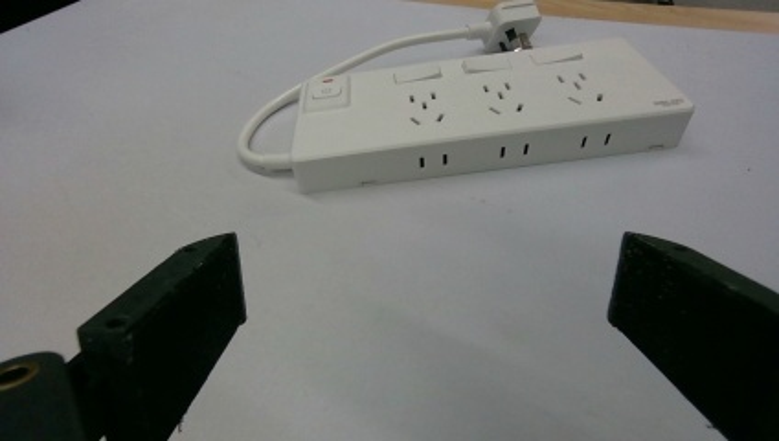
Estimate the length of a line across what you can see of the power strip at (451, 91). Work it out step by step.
Real span ≈ 25.4 cm
Opposite edges: (251, 117), (652, 66)
Span in pixels = √((652 - 251)² + (117 - 66)²) = 404 px
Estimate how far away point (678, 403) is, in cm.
13.6
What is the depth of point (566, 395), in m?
0.142
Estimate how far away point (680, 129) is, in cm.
21.2
